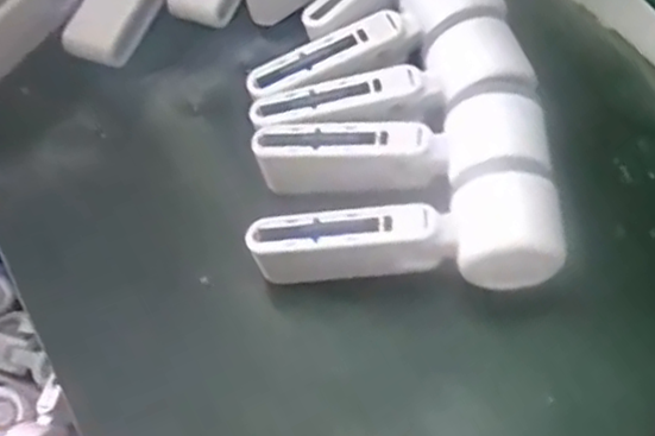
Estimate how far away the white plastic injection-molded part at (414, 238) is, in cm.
44.4
